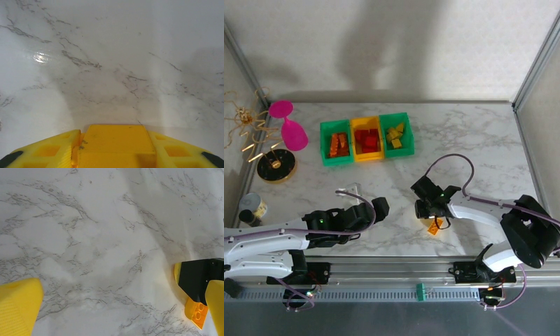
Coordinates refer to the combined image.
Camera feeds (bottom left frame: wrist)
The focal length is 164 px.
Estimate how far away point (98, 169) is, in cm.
24.6
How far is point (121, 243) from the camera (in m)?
0.243
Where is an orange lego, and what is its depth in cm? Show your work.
Location: (196, 315)
Edge pixels: (184, 309), (205, 318)
Size in the image = √((205 − 184)² + (318 − 309)²) = 23 px
Physical size ≈ 3.6 cm
Depth = focal length × physical size / size in the image = 164 × 3.6 / 23 = 25.7 cm
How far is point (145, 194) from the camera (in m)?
0.286
